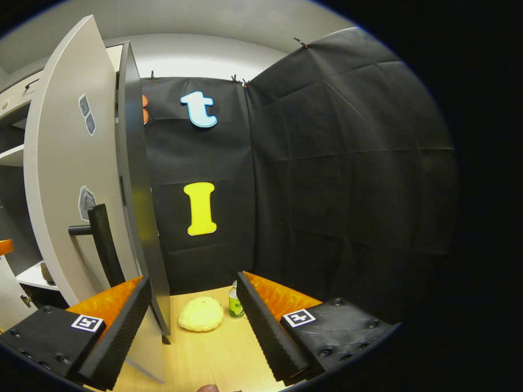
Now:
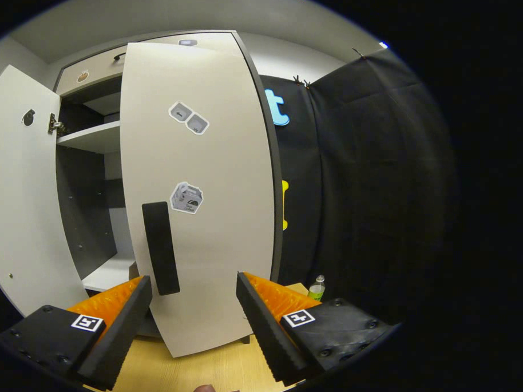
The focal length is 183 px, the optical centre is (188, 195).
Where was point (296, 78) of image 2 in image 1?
[233, 77]
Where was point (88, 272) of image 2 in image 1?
[22, 270]
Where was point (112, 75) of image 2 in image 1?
[24, 103]
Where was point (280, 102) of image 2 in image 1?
[209, 103]
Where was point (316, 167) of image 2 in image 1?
[247, 167]
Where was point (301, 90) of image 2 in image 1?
[238, 89]
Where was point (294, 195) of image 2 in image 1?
[222, 196]
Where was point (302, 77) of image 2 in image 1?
[240, 76]
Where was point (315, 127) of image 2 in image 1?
[248, 127]
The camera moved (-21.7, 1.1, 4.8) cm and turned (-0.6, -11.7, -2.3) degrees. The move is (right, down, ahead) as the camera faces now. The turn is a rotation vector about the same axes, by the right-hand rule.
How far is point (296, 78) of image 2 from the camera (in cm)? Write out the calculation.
Same point in image 1: (233, 77)
Lens distortion: too large to triangulate
Estimated depth: about 89.5 cm
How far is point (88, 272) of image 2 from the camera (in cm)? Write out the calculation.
Same point in image 1: (22, 270)
Lens distortion: too large to triangulate
Estimated depth: about 46.7 cm
